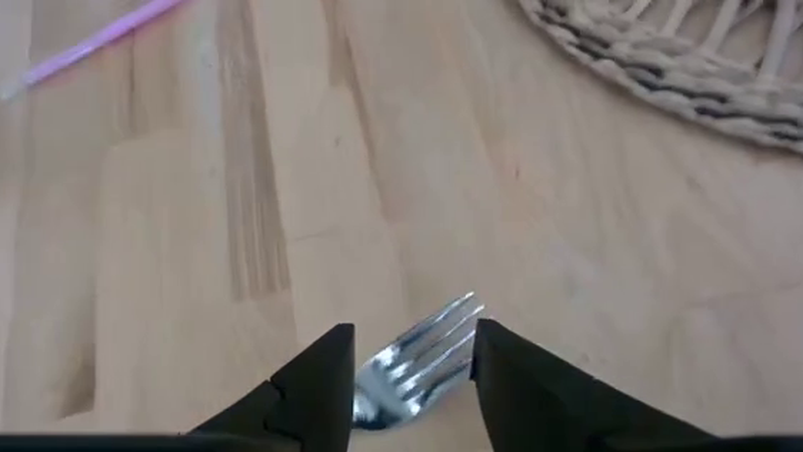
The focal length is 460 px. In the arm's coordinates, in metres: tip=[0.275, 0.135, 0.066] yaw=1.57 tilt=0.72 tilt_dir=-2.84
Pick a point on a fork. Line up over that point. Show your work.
Fork: pixel (415, 371)
Going straight down, the gripper lands at: (440, 367)
Error right in the picture ≈ -0.009 m
Error up in the picture ≈ -0.001 m
Picture right, in the arm's axes = (cos(yaw), sin(yaw)) = (cos(1.57), sin(1.57)) = (0.001, 1.000)
Picture up, in the arm's axes = (-sin(yaw), cos(yaw)) = (-1.000, 0.001)
Move = error right × picture right + error up × picture up = -0.009 × (0.001, 1.000) + (-0.001) × (-1.000, 0.001) = (0.001, -0.009) m
Goal = tip + move = (0.275, 0.135) + (0.001, -0.009) = (0.276, 0.126) m
Length of the move = √(0.001² + (-0.009)²) = 0.009 m
Lined up already (within 0.02 m)? 0.009 < 0.02, so yes
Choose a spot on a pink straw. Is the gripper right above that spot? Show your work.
Pink straw: pixel (59, 62)
Going straight down, the gripper lands at: (440, 367)
Error right in the picture ≈ -0.208 m
Error up in the picture ≈ 0.175 m
Picture right, in the arm's axes = (cos(yaw), sin(yaw)) = (cos(1.57), sin(1.57)) = (0.001, 1.000)
Picture up, in the arm's axes = (-sin(yaw), cos(yaw)) = (-1.000, 0.001)
Move = error right × picture right + error up × picture up = -0.208 × (0.001, 1.000) + 0.175 × (-1.000, 0.001) = (-0.175, -0.208) m
Goal = tip + move = (0.275, 0.135) + (-0.175, -0.208) = (0.100, -0.073) m
Length of the move = √((-0.175)² + (-0.208)²) = 0.272 m
Lined up (within 0.02 m)? 0.272 ≥ 0.02, so no
